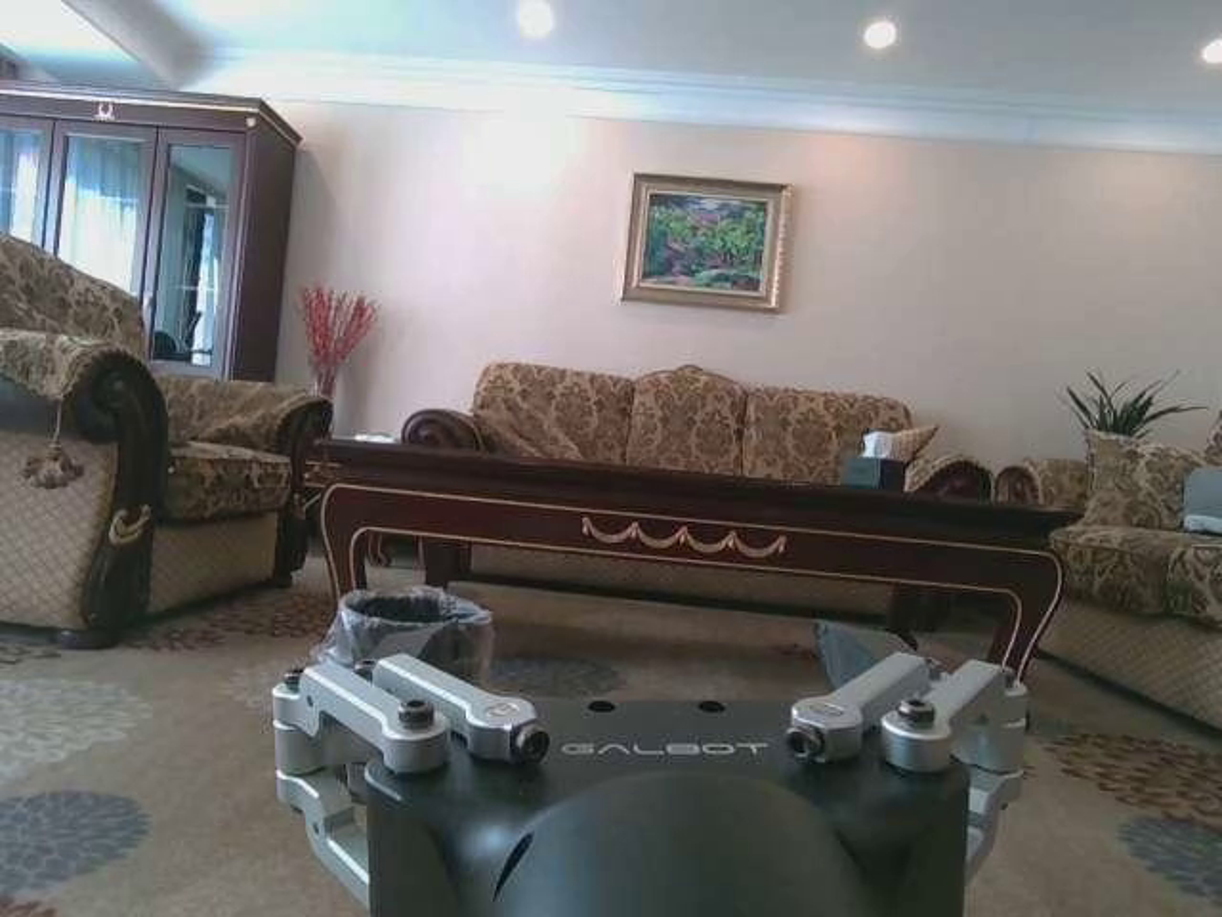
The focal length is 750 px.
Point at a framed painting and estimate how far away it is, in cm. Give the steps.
Pixel: (707, 237)
Opposite edges: (631, 236), (783, 248)
Span in the image = sqrt((783 - 631)**2 + (248 - 236)**2) = 152 px
Actual span ~ 75.8 cm
Distance from the camera = focal length * actual span / span in the image = 750 * 75.8 / 152 = 374.0 cm
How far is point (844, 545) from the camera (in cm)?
162.7
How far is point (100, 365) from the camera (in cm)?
149.4
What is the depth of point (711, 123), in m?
3.739
